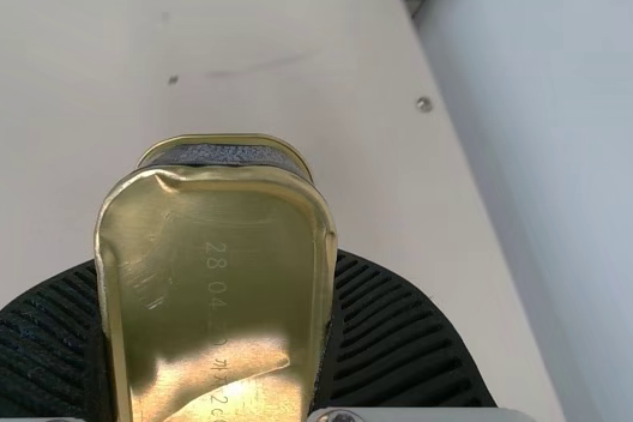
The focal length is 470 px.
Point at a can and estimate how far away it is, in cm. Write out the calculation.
Position in the image: (215, 240)
Edge pixels: (104, 333), (325, 333)
Size in the image = 325 − 104 = 221 px
Real size ≈ 4.5 cm
Distance = focal length × real size ÷ size in the image = 470 × 4.5 ÷ 221 = 9.6 cm
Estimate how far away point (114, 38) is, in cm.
35.5
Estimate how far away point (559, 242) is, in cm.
37.2
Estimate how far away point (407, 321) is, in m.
0.09
